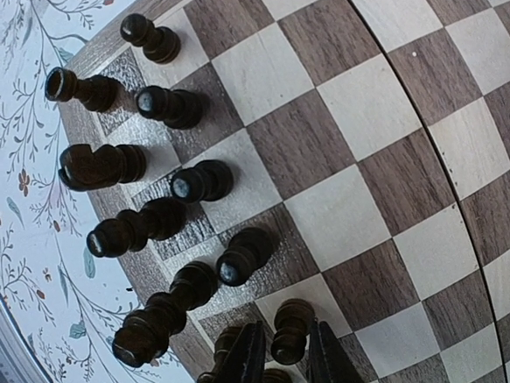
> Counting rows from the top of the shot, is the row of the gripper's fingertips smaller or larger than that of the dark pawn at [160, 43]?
larger
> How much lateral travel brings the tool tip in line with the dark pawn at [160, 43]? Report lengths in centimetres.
left 5 cm
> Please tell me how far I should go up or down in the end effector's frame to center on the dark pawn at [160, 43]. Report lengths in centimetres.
up 9 cm
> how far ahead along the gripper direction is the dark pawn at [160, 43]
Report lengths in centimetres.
5 cm
